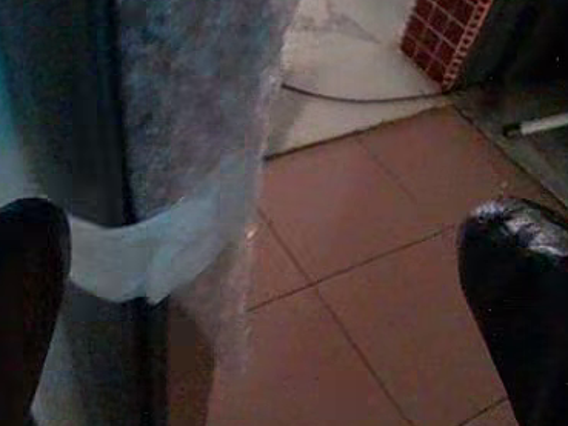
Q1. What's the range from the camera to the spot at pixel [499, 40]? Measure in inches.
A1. 48.9 in.

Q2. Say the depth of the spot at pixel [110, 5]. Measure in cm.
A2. 8.9 cm.

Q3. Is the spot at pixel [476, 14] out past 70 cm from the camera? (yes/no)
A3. Yes.

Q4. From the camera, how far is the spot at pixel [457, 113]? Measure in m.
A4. 1.244 m.

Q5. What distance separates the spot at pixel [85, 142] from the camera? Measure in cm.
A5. 11.0 cm.

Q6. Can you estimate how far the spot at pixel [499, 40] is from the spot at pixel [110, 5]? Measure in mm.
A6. 1271 mm.

